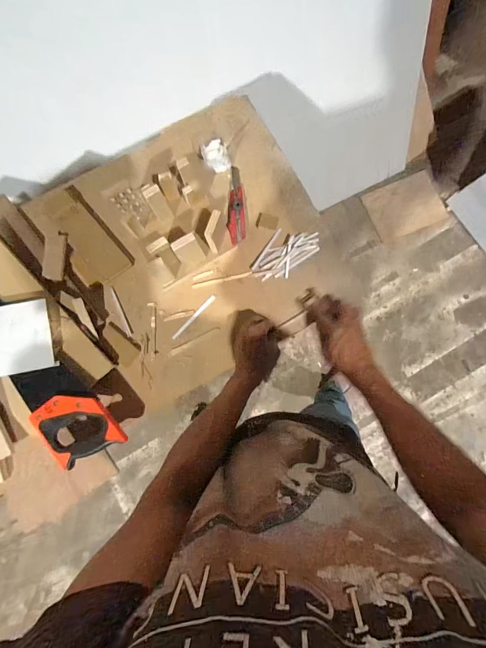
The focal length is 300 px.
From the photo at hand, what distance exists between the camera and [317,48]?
3.693 ft

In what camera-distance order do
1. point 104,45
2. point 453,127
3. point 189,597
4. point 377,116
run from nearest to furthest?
1. point 189,597
2. point 104,45
3. point 377,116
4. point 453,127

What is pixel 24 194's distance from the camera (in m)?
0.826

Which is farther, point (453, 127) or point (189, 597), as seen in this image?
point (453, 127)

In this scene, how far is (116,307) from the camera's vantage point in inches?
23.04

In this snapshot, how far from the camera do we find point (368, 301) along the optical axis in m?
1.304

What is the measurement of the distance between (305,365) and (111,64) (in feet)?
4.361

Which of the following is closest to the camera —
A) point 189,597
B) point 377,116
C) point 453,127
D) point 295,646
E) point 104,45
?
point 295,646

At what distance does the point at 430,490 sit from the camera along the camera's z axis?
36.5 cm

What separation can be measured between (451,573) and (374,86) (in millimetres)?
1499

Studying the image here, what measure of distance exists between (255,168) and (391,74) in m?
0.946

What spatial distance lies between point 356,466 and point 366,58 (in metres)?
1.439

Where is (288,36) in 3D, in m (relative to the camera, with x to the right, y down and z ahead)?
(0.169, -1.060, 1.105)

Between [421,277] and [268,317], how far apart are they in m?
1.025

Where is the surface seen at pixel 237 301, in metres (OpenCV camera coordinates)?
(-0.011, -0.044, 0.596)

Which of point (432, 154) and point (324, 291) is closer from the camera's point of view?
point (324, 291)

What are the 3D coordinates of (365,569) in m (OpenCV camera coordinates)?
(0.083, 0.166, 0.204)

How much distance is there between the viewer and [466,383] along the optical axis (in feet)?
3.992

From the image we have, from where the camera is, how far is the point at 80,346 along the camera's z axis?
548 mm

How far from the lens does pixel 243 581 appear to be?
7.47 inches

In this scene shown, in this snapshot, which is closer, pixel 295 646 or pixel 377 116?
pixel 295 646

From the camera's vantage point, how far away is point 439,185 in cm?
135.4

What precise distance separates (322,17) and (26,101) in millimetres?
1057
